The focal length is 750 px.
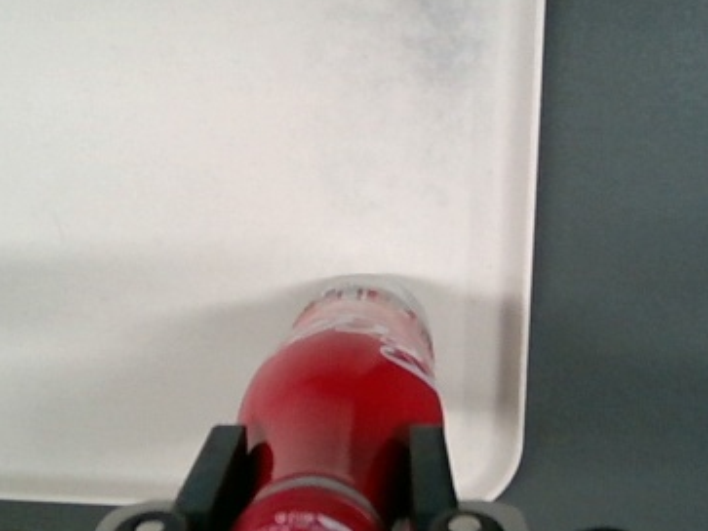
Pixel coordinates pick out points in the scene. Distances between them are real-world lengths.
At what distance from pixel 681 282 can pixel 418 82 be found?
13.2 centimetres

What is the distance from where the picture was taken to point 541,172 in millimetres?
295

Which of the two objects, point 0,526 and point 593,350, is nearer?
point 593,350

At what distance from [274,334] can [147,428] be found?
0.223 ft

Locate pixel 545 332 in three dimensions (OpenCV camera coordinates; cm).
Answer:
(7.8, 2.7, 30.7)

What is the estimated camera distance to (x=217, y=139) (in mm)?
298

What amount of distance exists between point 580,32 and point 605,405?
5.94 inches

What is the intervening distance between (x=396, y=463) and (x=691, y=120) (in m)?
0.208

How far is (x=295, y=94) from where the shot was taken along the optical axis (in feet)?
0.961

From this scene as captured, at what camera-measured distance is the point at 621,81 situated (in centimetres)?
28.7

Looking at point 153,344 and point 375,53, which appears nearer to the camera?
point 375,53

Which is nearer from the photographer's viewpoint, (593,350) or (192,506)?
(192,506)

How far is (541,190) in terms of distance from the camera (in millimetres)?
296

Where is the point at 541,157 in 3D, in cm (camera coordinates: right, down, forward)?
(7.4, -4.3, 29.4)

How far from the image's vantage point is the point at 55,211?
12.04 inches

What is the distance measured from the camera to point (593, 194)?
295 millimetres

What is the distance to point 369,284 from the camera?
29.1 centimetres

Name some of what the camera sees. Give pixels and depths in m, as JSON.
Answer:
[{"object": "coke bottle", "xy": [318, 502], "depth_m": 0.121}]
